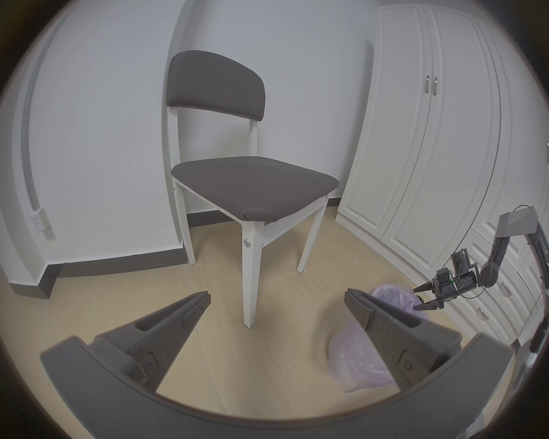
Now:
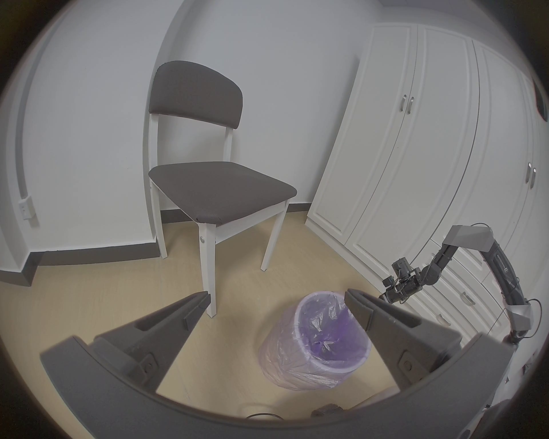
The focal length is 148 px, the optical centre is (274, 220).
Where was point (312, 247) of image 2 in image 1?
[347, 244]
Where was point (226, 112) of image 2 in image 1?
[249, 103]
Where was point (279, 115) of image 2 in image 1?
[301, 105]
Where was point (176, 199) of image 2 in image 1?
[211, 196]
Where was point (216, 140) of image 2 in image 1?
[239, 135]
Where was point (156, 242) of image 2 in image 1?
[183, 247]
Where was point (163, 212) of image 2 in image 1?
[189, 215]
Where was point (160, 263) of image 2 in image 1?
[188, 269]
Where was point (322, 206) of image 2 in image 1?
[353, 200]
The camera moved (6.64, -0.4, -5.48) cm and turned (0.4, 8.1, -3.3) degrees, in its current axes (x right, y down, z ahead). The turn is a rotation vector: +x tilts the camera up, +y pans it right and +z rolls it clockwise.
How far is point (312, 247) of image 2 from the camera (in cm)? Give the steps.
In image 1: (347, 244)
Lens distortion: too large to triangulate
Depth ≈ 101.1 cm
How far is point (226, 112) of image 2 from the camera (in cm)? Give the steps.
In image 1: (249, 103)
Lens distortion: too large to triangulate
Depth ≈ 50.5 cm
